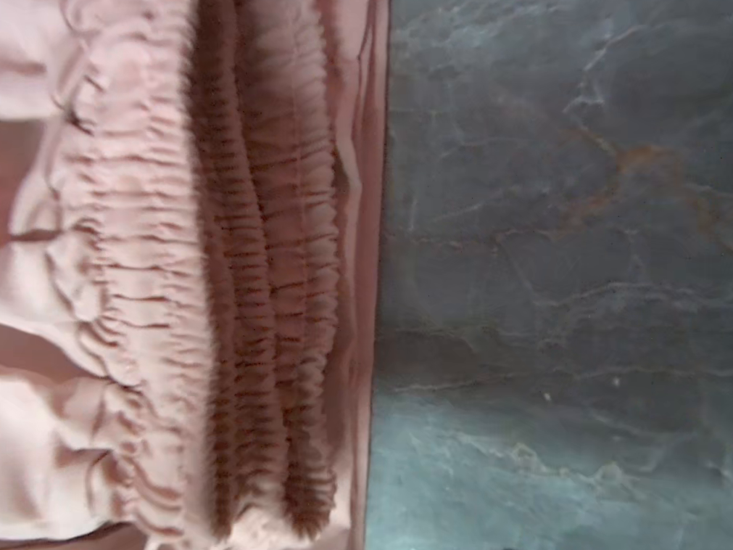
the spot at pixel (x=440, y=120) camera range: 15.7 centimeters
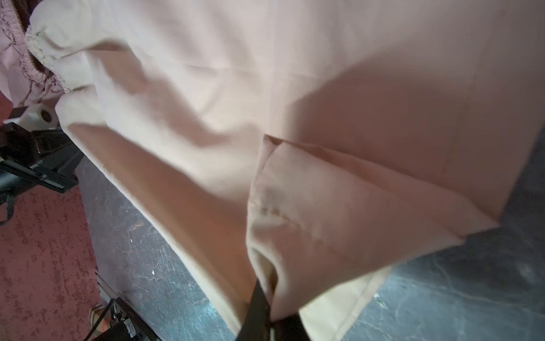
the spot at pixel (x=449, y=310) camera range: 8.9 centimeters
